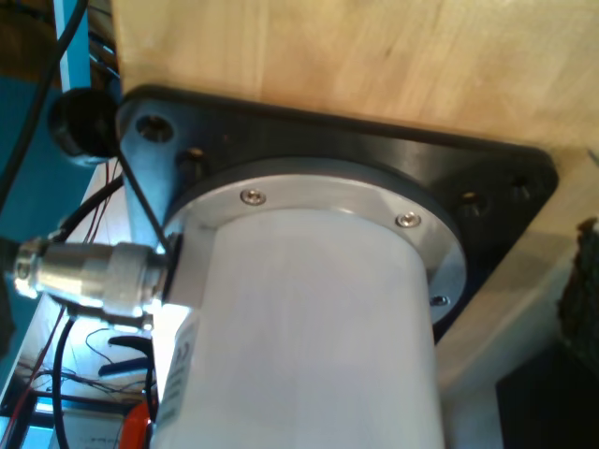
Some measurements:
Tell me if the black plate seen at [487, 179] is nearer to the camera than 40 centimetres. Return a boolean.
true
Less than 27 centimetres between the lens and the spot at [248, 322]? Return a boolean.
true
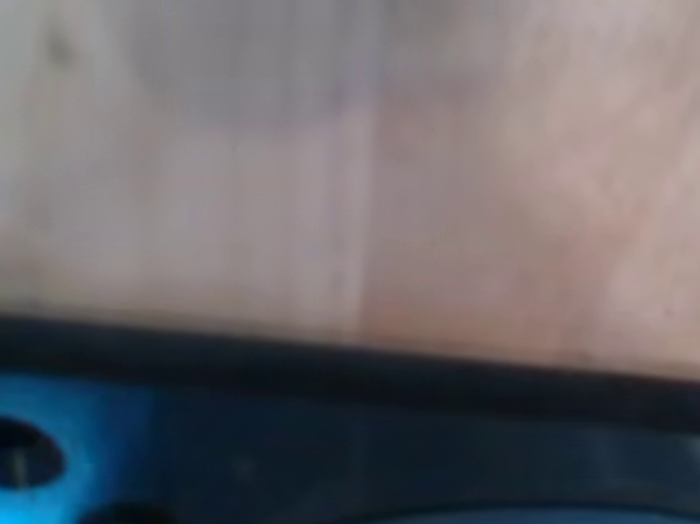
Tell me if the black mounting plate seen at [520, 435] is nearer to the camera than 6 centimetres. Return a boolean.
false
Less than 20 centimetres between the lens and the spot at [247, 307]? Return a boolean.
true
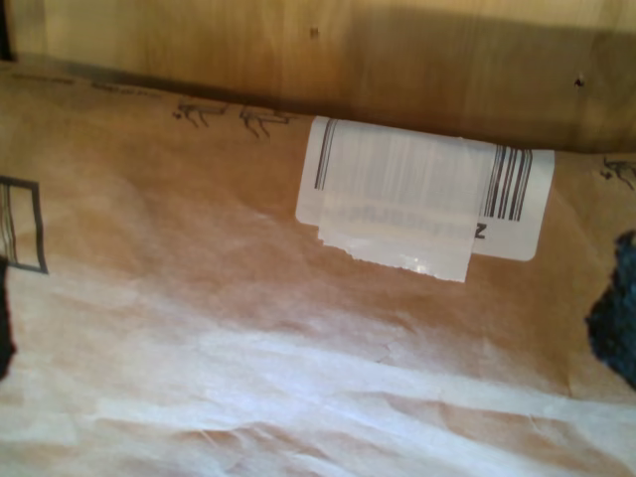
Tell me if the white barcode label seen at [426, 199] is nearer to the camera than 30 centimetres. Return a boolean.
true
Less than 20 centimetres between the lens and the spot at [201, 70]? Return a boolean.
false
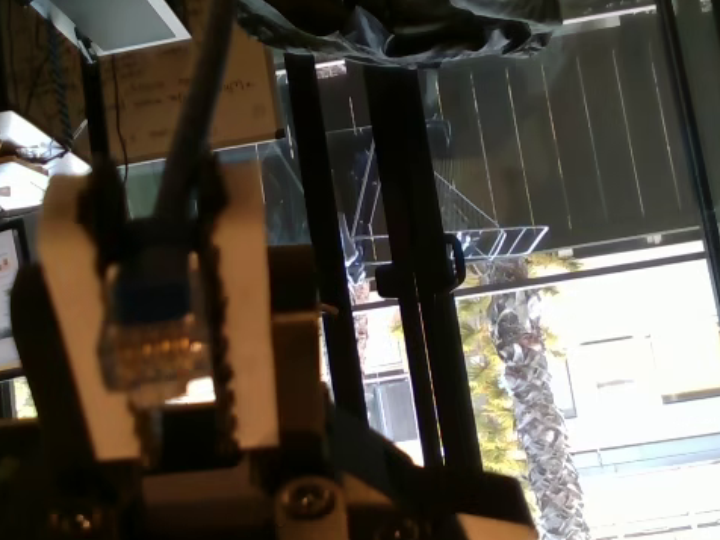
Tell me if the spot at [690, 387] is nearer to the camera than 100 centimetres. Return a boolean.
false
Less than 100 centimetres between the lens and the spot at [365, 245]? Return a boolean.
false
